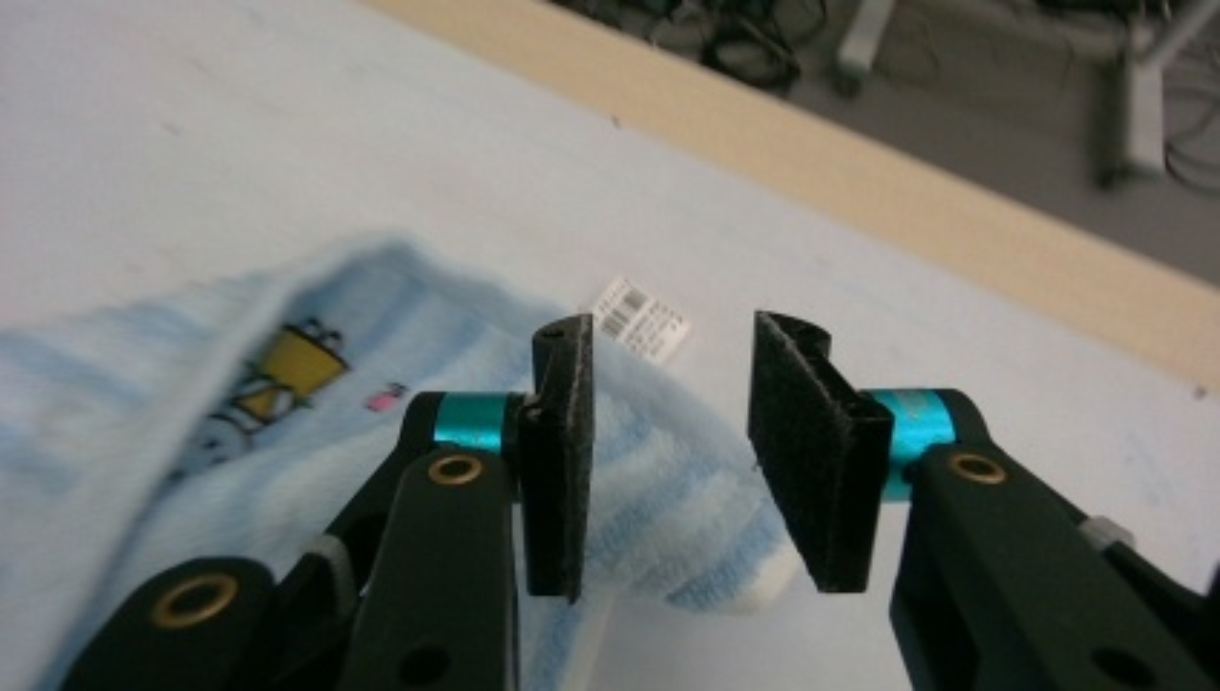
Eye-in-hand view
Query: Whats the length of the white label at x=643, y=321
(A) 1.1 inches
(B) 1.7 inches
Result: (A) 1.1 inches
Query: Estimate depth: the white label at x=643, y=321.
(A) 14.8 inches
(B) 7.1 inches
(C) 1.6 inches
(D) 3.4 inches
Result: (B) 7.1 inches
